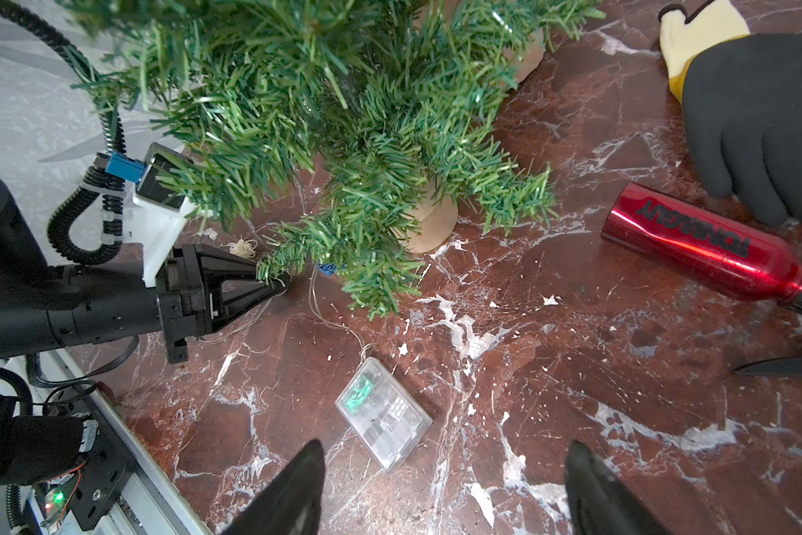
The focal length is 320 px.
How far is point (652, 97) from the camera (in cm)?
32.3
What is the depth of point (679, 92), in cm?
30.3
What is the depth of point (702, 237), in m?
0.220
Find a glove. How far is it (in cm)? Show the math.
Location: (755, 86)
Edge pixels: (734, 193), (798, 34)
Span in pixels = sqrt((798 - 734)**2 + (193 - 34)**2) = 171 px
Actual span ~ 14.3 cm
Distance from the camera = focal length * actual span / span in pixels = 320 * 14.3 / 171 = 26.8 cm
